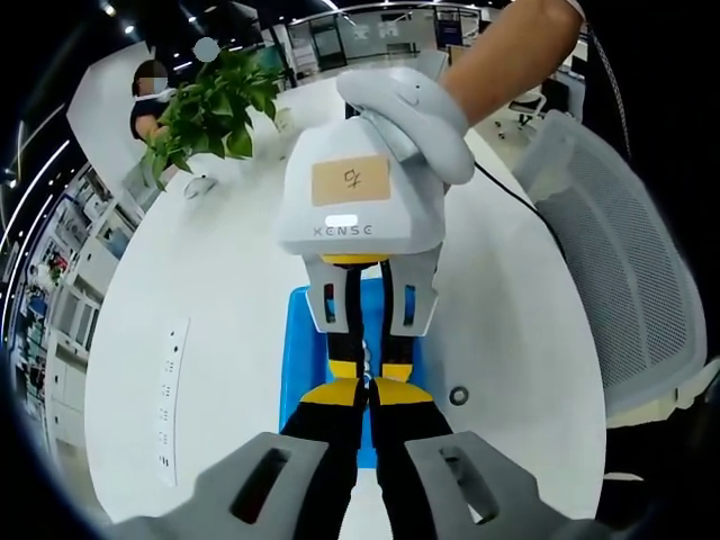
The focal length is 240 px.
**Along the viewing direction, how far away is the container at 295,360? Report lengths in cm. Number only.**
20.5

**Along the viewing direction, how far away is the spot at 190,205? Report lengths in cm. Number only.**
52.6

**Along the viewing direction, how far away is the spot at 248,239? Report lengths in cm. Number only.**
37.6

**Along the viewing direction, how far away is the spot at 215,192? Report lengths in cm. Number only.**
51.9

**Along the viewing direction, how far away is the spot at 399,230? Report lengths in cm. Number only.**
7.3

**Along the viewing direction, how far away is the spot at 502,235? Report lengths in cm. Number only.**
28.6

